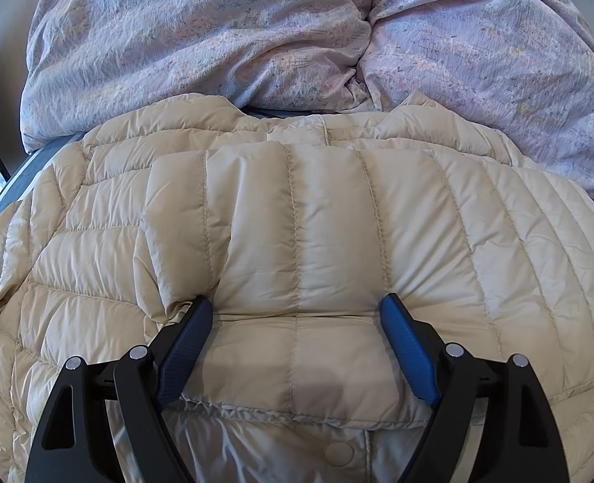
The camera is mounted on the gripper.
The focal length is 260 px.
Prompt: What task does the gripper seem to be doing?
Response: folding a puffy jacket

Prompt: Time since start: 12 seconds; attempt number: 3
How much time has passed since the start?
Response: 12 seconds have passed since the start.

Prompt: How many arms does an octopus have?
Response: An octopus has eight arms.

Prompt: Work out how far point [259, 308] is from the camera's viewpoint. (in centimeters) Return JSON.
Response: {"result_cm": 10}

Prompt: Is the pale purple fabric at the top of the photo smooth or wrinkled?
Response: wrinkled and bunched up

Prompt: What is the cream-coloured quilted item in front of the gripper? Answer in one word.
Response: jacket

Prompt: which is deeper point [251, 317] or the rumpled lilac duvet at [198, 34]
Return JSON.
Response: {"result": "rumpled lilac duvet at [198, 34]"}

